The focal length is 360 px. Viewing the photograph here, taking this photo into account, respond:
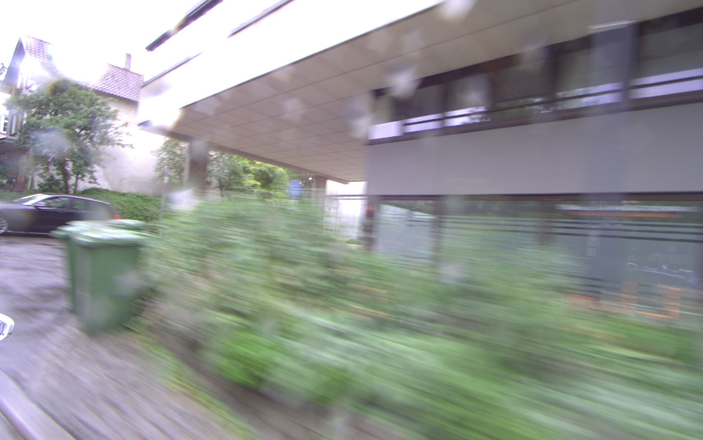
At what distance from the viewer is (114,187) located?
24.7m

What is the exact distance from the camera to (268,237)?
3396 mm

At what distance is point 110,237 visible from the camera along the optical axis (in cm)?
375

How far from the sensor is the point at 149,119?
16308 mm

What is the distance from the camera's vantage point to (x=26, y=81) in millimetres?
23125

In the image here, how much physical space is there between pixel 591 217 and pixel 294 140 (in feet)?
43.9

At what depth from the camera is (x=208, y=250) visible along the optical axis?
388 cm

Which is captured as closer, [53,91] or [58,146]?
[58,146]

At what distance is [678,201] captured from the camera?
6.23 metres

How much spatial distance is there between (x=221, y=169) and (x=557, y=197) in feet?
78.6

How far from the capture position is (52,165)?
18.8 meters

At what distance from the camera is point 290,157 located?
2152cm

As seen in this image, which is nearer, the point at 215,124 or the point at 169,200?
the point at 215,124

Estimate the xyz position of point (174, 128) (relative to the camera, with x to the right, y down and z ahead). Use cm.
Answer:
(-857, -469, 1736)

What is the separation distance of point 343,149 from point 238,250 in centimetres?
1535

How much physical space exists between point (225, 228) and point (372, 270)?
84.3 inches

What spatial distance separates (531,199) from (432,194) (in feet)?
7.71

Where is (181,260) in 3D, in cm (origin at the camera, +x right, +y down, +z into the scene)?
(-193, 34, 408)

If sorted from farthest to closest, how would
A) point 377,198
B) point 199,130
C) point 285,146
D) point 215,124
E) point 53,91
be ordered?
point 53,91
point 285,146
point 199,130
point 215,124
point 377,198

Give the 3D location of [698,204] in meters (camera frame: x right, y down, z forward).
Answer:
(5.74, -0.41, 6.00)

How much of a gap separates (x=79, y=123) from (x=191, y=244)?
19075 millimetres

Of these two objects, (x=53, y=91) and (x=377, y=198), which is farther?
(x=53, y=91)

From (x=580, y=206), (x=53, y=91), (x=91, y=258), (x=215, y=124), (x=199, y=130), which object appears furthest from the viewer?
(x=53, y=91)
